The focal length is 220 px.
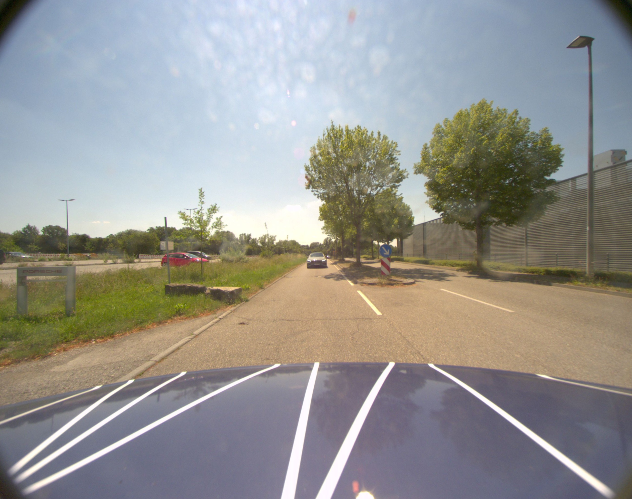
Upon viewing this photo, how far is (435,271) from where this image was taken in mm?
14474

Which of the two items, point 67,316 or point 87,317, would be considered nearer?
point 67,316

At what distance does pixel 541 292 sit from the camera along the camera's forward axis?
24.0 ft

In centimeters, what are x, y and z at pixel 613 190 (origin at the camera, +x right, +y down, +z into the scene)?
(2087, -432, 1562)

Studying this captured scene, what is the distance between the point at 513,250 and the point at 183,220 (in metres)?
30.4

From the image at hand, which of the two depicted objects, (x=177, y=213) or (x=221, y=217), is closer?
(x=177, y=213)

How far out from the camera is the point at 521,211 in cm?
1277

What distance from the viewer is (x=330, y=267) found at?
1977 centimetres

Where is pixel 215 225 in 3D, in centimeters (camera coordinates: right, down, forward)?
(-563, -145, 1230)

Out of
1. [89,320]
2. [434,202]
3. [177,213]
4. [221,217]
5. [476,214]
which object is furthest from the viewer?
[434,202]

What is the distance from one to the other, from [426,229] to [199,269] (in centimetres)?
4185

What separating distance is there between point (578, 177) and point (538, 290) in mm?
18069

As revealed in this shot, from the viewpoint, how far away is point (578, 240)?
1775cm

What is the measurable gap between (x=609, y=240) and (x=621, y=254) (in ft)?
3.83

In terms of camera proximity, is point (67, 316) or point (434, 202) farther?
point (434, 202)

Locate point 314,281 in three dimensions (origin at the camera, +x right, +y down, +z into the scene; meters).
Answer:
(-0.15, 1.52, 11.53)

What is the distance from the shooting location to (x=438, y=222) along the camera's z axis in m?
39.1

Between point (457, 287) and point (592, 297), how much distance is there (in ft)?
11.0

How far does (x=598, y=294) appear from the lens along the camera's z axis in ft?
21.4

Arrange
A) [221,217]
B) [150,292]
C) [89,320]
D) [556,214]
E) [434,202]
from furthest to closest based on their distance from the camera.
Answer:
[556,214] → [434,202] → [221,217] → [150,292] → [89,320]

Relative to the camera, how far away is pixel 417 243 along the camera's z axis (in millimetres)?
47951

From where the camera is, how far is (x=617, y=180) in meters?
15.3

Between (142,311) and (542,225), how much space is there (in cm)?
2970
